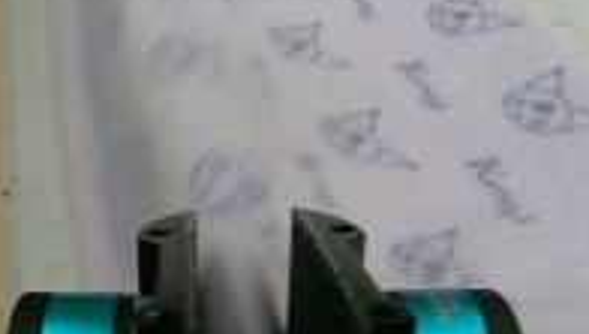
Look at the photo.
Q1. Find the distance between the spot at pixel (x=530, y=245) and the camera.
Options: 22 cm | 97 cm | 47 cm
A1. 22 cm

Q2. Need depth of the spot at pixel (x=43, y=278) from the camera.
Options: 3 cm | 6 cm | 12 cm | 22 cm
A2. 22 cm

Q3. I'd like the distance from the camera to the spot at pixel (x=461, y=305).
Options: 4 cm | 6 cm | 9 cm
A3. 9 cm

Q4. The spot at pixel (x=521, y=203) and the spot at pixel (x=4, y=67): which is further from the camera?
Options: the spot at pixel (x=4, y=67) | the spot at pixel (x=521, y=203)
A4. the spot at pixel (x=4, y=67)

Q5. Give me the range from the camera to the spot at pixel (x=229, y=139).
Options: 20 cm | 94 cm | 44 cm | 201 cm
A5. 20 cm

